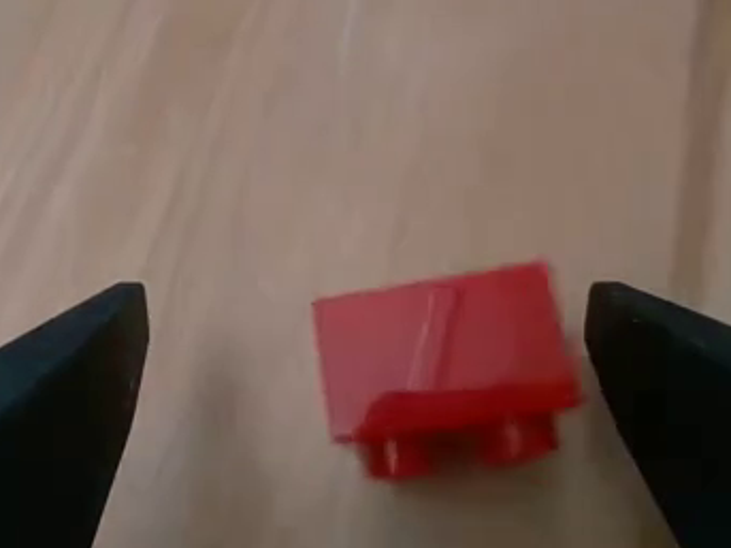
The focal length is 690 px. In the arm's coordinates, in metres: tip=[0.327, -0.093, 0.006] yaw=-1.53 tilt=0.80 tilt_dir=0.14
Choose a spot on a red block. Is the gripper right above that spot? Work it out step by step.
Red block: at (442, 408)
Going straight down, the gripper lands at: (364, 346)
Gap right in the picture: about 0.010 m
Gap up in the picture: about -0.014 m
Picture right, in the arm's axes = (cos(yaw), sin(yaw)) = (cos(-1.53), sin(-1.53)) = (0.041, -0.999)
Picture up, in the arm's axes = (-sin(yaw), cos(yaw)) = (0.999, 0.041)
Move = gap right * picture right + gap up * picture up = 0.010 * (0.041, -0.999) + (-0.014) * (0.999, 0.041) = (-0.014, -0.011) m
Target = tip + move = (0.327, -0.093) + (-0.014, -0.011) = (0.313, -0.104) m
Length of the move = sqrt((-0.014)^2 + (-0.011)^2) = 0.018 m
Lined up (within 0.02 m)? 0.018 < 0.02, so yes
